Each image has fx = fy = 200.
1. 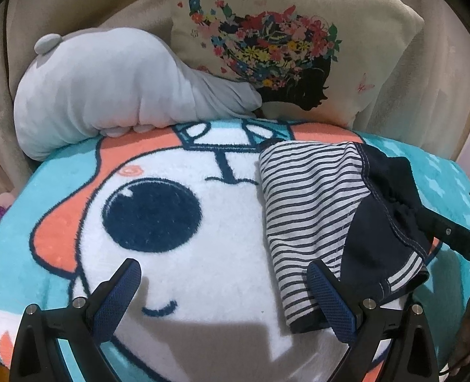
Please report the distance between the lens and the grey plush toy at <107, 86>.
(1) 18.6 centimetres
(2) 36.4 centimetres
(1)
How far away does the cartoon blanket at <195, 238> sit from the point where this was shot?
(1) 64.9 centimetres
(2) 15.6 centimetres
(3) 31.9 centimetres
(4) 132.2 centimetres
(2)
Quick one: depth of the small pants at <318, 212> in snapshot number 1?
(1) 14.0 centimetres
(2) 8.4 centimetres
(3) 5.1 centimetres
(1)
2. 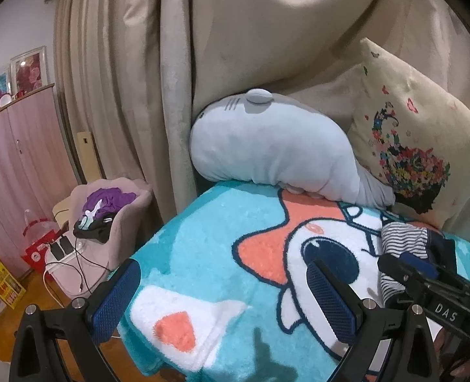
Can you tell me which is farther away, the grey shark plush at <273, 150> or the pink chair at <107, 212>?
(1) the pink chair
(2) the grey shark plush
(1)
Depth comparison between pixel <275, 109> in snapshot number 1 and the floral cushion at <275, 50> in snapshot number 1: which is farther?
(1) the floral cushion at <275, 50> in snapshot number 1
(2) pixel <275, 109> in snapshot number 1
(2)
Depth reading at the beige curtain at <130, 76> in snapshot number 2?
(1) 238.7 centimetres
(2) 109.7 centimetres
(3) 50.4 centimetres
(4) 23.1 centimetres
(3)
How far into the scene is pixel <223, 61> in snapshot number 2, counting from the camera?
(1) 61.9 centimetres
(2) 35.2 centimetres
(2)
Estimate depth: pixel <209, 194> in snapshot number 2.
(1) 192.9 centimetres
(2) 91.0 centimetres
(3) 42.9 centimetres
(3)
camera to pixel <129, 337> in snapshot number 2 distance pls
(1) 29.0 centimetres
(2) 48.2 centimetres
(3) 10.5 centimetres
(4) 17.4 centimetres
(4)
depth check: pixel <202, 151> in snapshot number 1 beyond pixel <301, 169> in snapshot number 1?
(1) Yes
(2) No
(1)
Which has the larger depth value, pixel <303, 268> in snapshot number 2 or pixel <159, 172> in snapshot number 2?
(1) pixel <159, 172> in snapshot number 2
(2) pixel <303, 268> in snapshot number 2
(1)
